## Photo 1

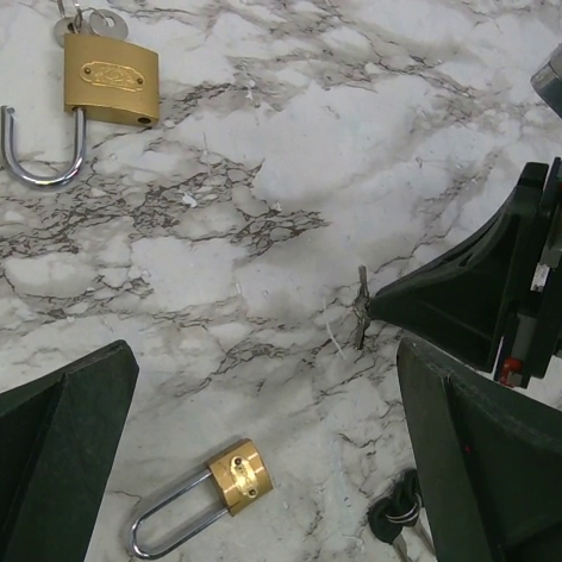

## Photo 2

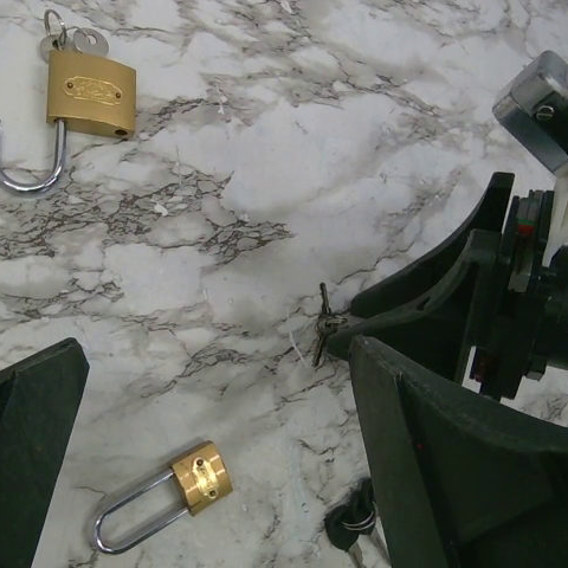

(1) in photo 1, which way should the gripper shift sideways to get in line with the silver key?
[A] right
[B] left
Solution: B
